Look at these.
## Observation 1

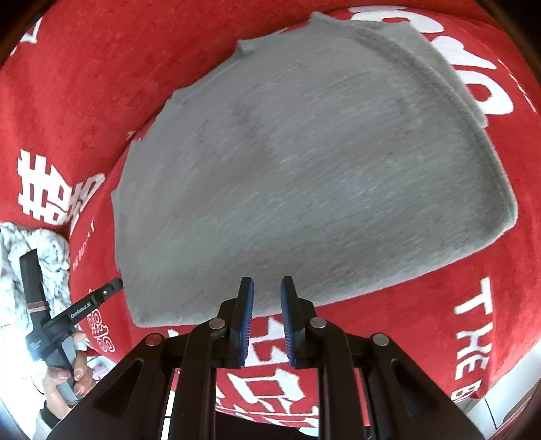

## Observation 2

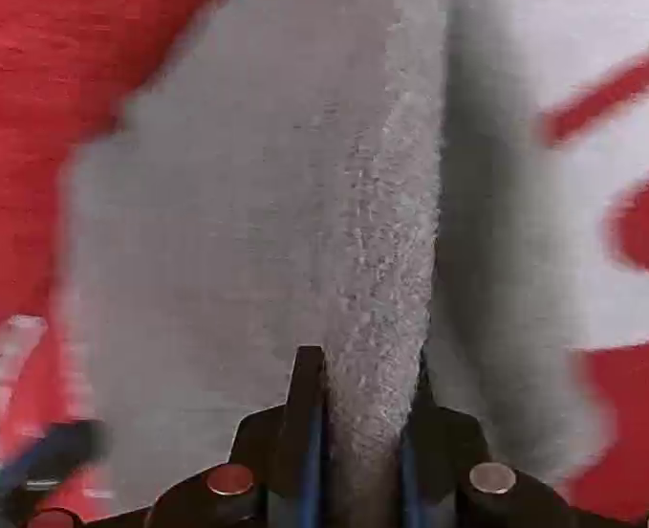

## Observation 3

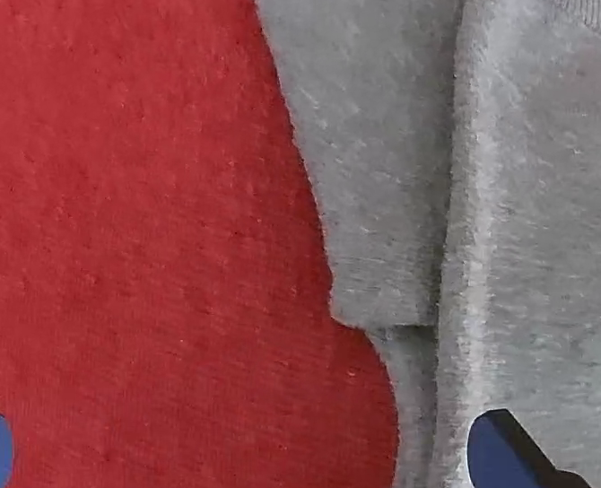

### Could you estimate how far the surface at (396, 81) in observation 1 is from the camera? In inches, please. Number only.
4.0

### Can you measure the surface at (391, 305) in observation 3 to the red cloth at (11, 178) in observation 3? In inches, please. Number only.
5.3

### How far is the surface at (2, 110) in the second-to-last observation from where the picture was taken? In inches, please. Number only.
10.9

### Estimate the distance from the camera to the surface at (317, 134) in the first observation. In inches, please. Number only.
5.1

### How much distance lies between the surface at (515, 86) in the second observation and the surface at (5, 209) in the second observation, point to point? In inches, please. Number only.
14.0

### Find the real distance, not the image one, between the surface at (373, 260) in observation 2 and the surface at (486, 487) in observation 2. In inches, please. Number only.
2.0

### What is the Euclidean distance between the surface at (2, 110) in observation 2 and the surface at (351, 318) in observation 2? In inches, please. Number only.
10.3

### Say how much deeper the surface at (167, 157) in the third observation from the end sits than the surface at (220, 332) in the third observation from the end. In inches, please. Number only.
5.1

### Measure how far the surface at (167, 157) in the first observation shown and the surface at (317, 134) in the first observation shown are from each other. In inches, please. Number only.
6.4

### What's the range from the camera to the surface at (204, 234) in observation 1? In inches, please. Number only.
6.7

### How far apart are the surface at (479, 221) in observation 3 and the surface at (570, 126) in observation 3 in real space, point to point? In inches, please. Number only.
2.2

